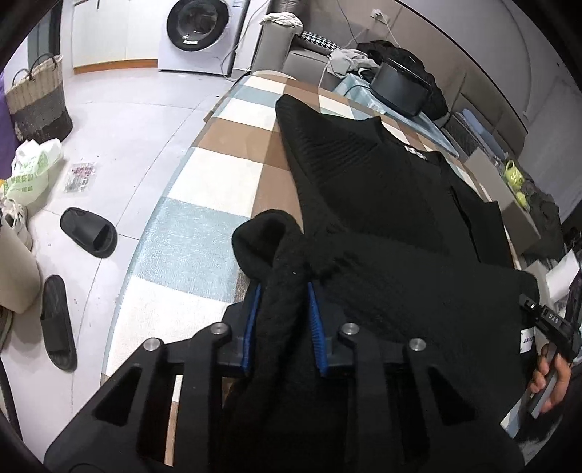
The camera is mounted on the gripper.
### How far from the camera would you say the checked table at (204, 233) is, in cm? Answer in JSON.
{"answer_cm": 17}

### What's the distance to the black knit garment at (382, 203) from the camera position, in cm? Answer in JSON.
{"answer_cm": 24}

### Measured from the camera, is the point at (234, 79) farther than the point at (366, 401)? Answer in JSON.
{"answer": true}

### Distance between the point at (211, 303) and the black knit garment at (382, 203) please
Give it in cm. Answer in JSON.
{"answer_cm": 21}

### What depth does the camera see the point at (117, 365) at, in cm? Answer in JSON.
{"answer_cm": 9}

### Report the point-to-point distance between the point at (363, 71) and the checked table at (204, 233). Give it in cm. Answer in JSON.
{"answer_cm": 165}

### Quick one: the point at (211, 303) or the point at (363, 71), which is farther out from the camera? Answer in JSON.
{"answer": "point at (363, 71)"}

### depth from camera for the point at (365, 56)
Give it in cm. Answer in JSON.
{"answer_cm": 121}

